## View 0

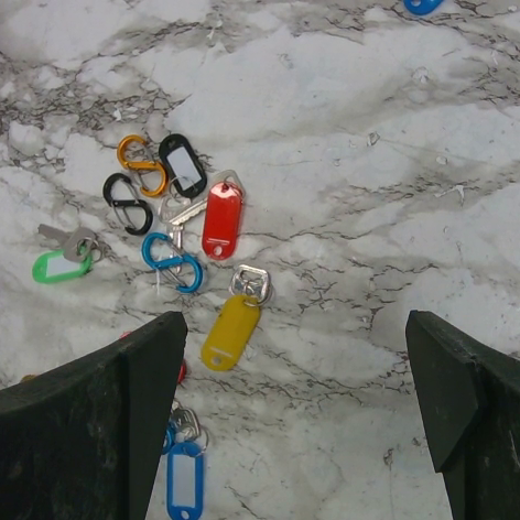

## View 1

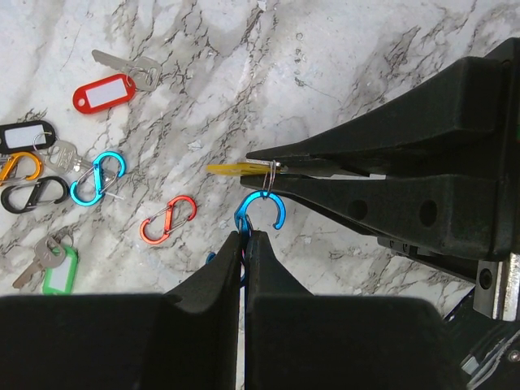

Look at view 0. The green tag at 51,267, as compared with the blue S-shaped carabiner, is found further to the left in the image.
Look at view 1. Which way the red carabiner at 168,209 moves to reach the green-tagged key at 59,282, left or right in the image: left.
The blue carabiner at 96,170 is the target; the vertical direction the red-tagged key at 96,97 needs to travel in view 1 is down.
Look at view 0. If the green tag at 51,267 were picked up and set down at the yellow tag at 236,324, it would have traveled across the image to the right.
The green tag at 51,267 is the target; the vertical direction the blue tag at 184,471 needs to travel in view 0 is up.
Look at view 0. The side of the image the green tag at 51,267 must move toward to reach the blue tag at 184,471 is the right.
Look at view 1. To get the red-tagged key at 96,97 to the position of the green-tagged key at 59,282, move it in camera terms 3.8 centimetres left, 14.6 centimetres down and 1.4 centimetres forward.
